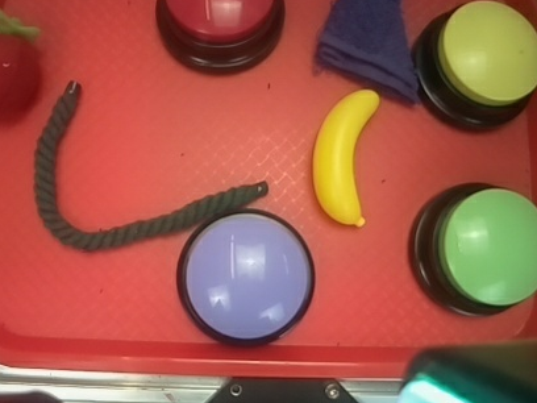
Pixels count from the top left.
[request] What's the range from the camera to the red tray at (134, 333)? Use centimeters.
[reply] The camera is 28.2 cm from the red tray at (134, 333).
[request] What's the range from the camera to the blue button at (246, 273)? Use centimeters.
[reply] The camera is 25.3 cm from the blue button at (246, 273).
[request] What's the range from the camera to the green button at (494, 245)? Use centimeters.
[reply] The camera is 25.3 cm from the green button at (494, 245).
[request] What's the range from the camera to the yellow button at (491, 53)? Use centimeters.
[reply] The camera is 25.9 cm from the yellow button at (491, 53).
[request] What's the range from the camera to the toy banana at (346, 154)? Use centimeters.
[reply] The camera is 26.8 cm from the toy banana at (346, 154).
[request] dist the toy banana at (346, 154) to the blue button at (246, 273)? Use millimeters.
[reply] approx 97 mm
